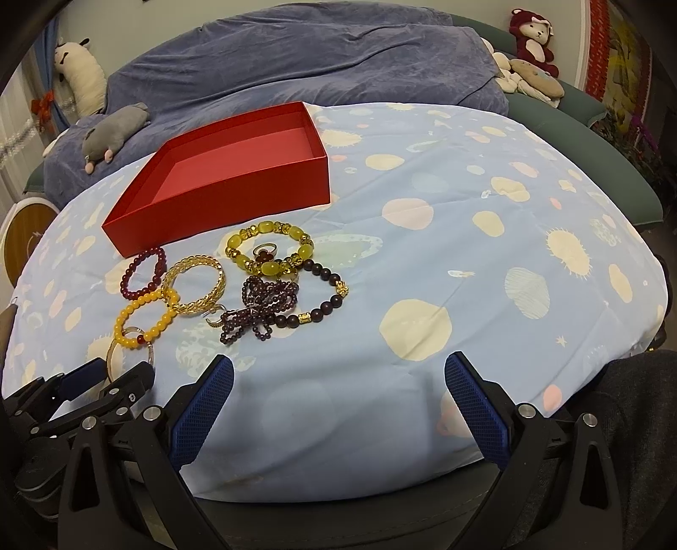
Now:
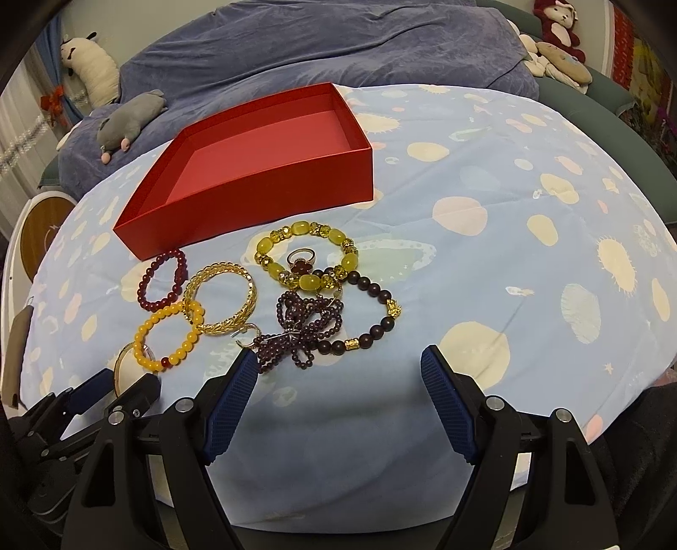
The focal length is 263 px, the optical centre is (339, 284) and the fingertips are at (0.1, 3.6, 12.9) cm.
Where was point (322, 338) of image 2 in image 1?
[279, 312]
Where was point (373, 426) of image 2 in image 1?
[323, 389]
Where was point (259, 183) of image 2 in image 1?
[230, 190]
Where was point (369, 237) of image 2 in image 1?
[324, 233]
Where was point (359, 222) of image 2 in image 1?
[317, 221]
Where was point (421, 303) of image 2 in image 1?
[367, 285]
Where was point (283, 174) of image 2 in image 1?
[251, 181]
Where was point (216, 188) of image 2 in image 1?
[190, 192]
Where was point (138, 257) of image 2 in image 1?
[122, 254]
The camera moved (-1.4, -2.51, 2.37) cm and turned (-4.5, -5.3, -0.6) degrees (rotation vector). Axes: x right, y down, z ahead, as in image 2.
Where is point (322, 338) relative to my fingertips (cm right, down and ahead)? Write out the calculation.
Same point in image 1: (279, 312)
Lens distortion: small
With the camera's turn undone = (279, 312) rotated by (4.5, 5.3, 0.6) degrees = (304, 290)
Parallax in y = 290 - 338 = -48 px
Pixels from centre = 290 - 284 = 6 px
Depth = (focal length · move down - pixels from centre · move ahead) / parallax = (263 · (-2.51) - 6 · 2.37) / (-48) = (-660.13 - 14.22) / (-48) = -674.35 / (-48) = 14.0 cm
Right of the camera = (x - centre x) · depth / focal length = (322 - 339) · 14.0 / 263 = -0.9 cm
Down from the camera = (y - centre y) · depth / focal length = (338 - 284) · 14.0 / 263 = 2.9 cm
Offset = (right, down, depth) - fingertips = (-0.9, 2.9, 14.0) - (0.1, 3.6, 12.9) = (-1.0, -0.7, 1.1) cm
Between the fingers? maybe
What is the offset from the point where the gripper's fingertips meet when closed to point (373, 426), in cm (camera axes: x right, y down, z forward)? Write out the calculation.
Same point in image 1: (323, 389)
Lens distortion: too large to triangulate
Estimated depth ≈ 12.0 cm
Right of the camera ≈ 1.7 cm
Down from the camera ≈ 7.3 cm
Offset = (right, down, depth) - fingertips = (1.7, 7.3, 12.0) - (0.1, 3.6, 12.9) = (1.6, 3.7, -0.9) cm
Between the fingers? no
